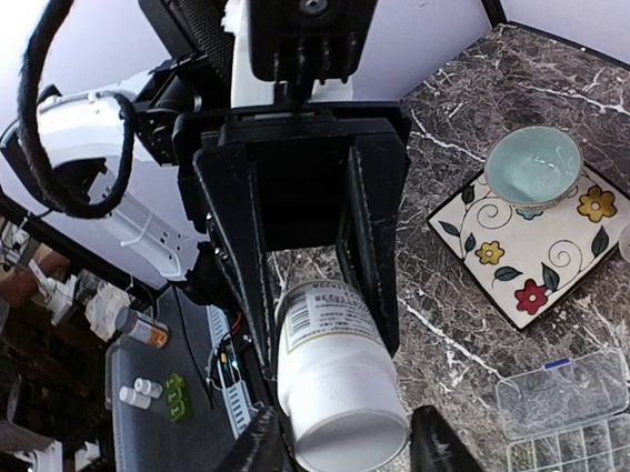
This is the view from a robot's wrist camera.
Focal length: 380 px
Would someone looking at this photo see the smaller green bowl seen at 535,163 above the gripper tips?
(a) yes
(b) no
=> a
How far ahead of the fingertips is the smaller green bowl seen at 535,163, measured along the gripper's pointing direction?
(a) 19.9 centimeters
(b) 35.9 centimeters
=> b
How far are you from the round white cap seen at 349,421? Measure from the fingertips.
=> 2.0 centimeters
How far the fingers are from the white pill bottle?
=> 2.0 centimeters
